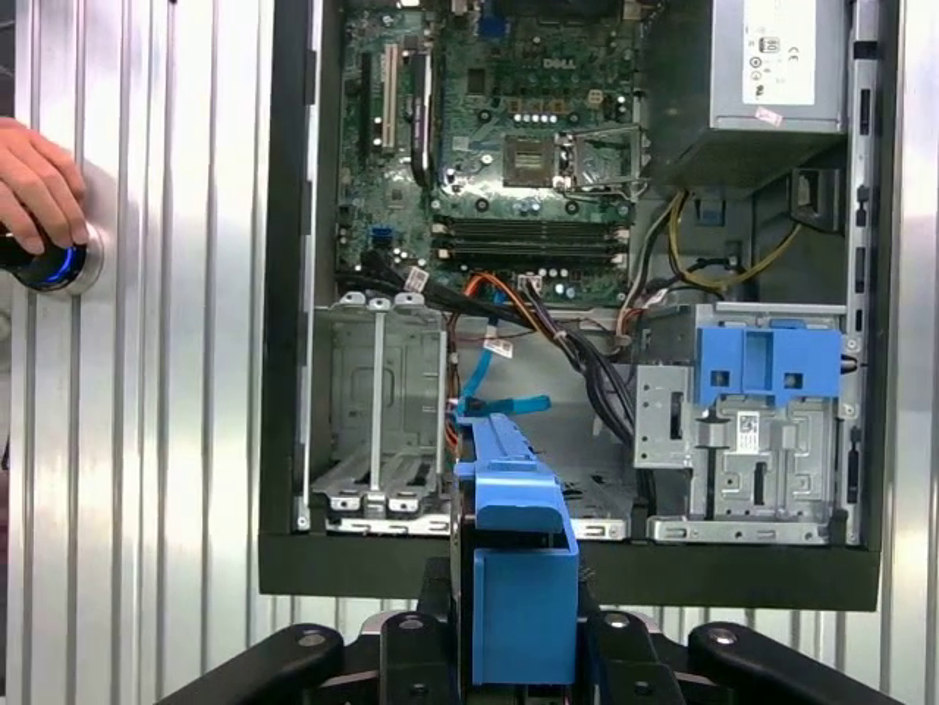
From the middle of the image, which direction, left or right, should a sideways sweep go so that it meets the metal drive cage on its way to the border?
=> right
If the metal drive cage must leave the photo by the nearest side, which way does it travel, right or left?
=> right
